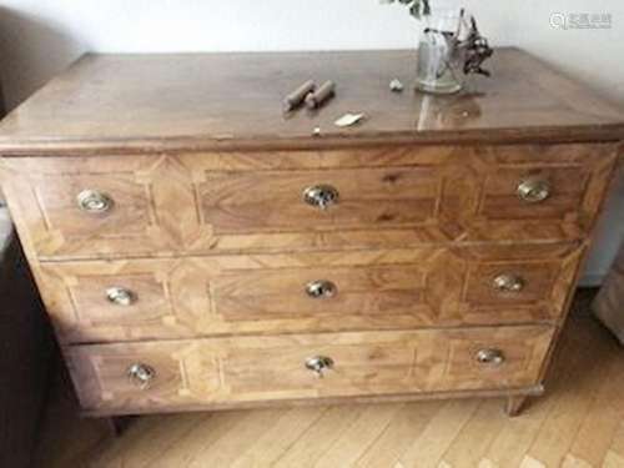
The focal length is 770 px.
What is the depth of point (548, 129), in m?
1.496
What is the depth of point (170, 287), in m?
1.634
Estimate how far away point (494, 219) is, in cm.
160.4
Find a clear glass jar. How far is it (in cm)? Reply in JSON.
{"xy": [441, 51], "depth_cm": 166.2}
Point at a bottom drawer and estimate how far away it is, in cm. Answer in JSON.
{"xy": [306, 367], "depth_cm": 178.7}
